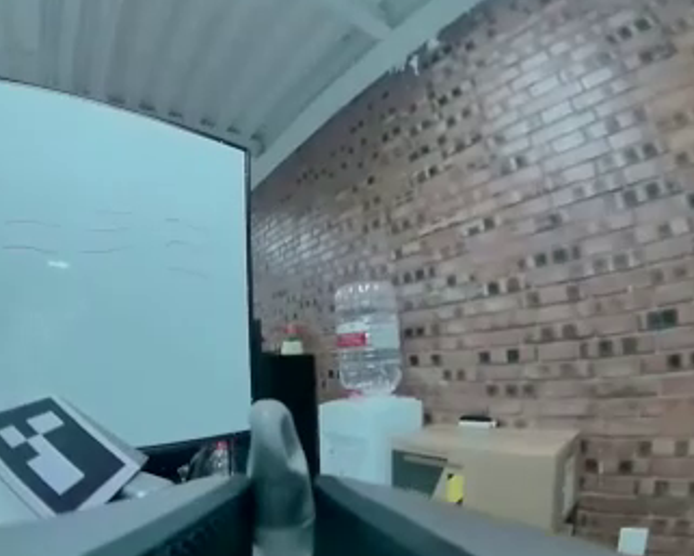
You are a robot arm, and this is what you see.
farther object (the spot at (81,396) | the spot at (470,416))	spot at (470,416)
the spot at (228,258) ↔ the spot at (217,48) distance (cm)	168
the spot at (312,390) depth (cm)	175
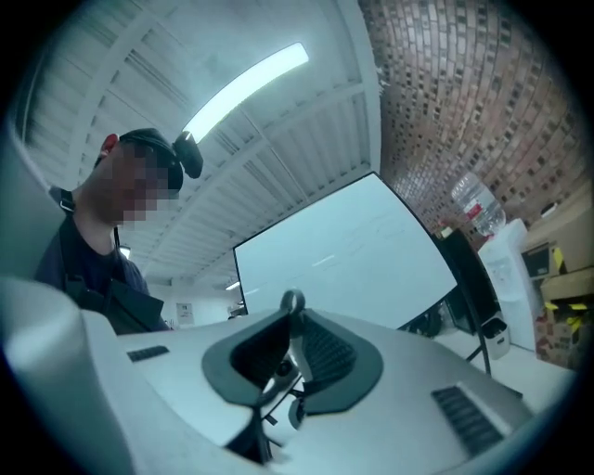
farther object (the spot at (202,236) | the spot at (380,188))	spot at (202,236)
the spot at (202,236) ↔ the spot at (380,188) distance (cm)	284
the spot at (351,187) depth (cm)	87
